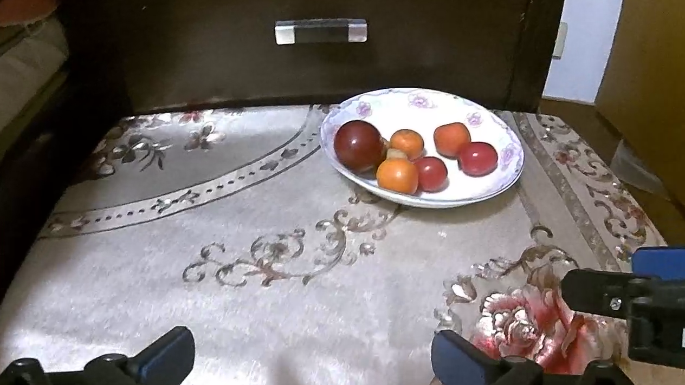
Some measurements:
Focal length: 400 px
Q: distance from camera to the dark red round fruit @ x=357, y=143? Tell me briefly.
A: Looks like 299 mm.
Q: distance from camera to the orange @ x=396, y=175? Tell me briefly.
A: Looks like 291 mm.
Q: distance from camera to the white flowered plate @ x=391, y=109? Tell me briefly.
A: Looks like 387 mm.
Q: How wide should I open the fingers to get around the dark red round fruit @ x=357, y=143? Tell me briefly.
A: Probably around 39 mm.
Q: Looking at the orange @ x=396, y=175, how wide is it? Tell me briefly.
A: It measures about 32 mm.
